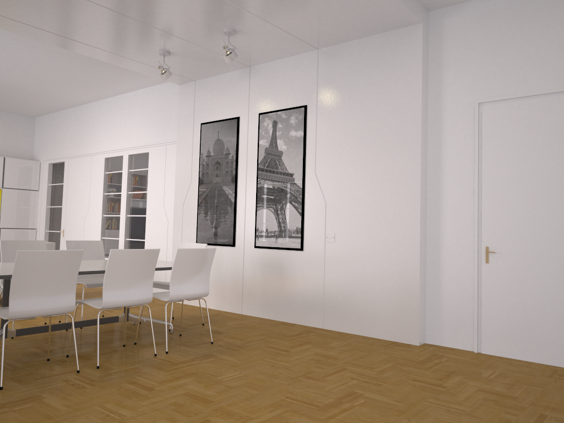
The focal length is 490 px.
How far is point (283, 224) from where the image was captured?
6.07m

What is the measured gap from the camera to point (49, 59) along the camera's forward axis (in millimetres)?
7110

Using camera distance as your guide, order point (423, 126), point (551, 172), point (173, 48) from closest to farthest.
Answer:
point (551, 172), point (423, 126), point (173, 48)

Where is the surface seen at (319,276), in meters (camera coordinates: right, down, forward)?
(0.43, 0.88, 5.70)

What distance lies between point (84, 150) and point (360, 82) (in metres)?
6.24

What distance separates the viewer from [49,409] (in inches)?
115

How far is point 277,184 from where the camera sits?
617cm

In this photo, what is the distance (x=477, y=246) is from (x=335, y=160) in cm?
182

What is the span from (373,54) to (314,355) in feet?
10.8

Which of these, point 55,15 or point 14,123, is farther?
point 14,123

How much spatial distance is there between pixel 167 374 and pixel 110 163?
615cm

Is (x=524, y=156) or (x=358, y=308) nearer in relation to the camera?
(x=524, y=156)

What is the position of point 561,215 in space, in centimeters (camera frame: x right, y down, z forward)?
(247, 12, 431)

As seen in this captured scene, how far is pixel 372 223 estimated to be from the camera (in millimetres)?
5314

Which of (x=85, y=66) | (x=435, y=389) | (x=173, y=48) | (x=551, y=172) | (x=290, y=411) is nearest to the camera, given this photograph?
(x=290, y=411)

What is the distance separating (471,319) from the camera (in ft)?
15.6

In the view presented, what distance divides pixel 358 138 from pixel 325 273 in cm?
159

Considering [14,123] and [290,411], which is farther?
[14,123]

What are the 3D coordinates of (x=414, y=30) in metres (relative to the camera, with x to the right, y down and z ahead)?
(1.40, -1.81, 5.15)

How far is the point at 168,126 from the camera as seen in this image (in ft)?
26.1

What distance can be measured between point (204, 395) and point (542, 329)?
304cm

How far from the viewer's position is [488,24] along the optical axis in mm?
4832

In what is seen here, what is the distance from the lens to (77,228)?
952 centimetres
